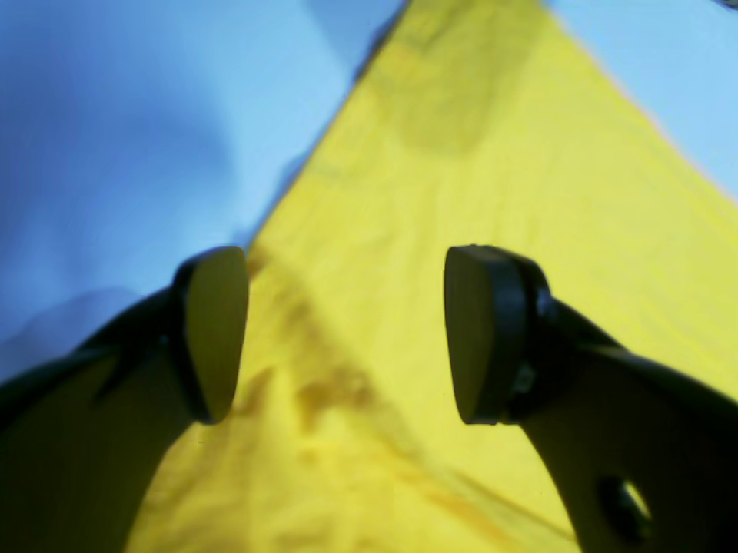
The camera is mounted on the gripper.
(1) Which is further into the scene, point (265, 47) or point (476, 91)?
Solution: point (476, 91)
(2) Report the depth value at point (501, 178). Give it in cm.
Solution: 26.7
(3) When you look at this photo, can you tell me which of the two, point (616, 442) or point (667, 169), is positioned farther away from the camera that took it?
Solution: point (667, 169)
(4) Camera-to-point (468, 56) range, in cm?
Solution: 28.0
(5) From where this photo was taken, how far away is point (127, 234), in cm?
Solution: 16.3
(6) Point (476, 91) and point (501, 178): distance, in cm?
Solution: 6.1
